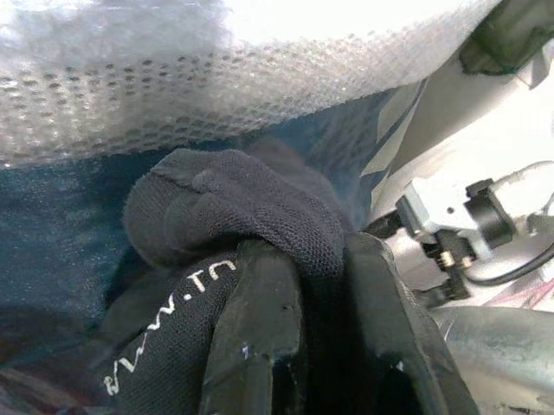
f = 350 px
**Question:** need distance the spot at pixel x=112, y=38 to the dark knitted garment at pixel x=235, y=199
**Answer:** It's about 8.7 cm.

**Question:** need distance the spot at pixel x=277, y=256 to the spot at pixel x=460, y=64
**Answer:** It's about 54.8 cm.

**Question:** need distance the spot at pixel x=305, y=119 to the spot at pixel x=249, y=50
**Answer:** It's about 10.3 cm.

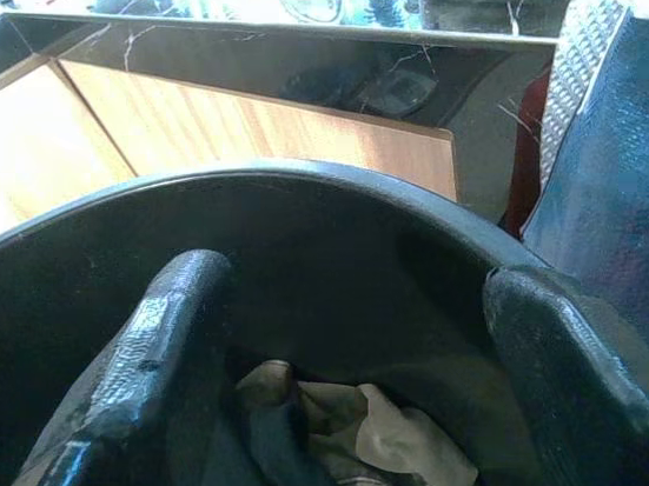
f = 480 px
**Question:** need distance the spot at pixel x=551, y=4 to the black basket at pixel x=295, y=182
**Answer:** It's about 27.6 cm.

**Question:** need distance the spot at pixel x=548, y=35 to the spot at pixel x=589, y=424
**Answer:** It's about 31.5 cm.

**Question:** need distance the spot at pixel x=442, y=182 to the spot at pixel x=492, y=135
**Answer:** It's about 9.4 cm.

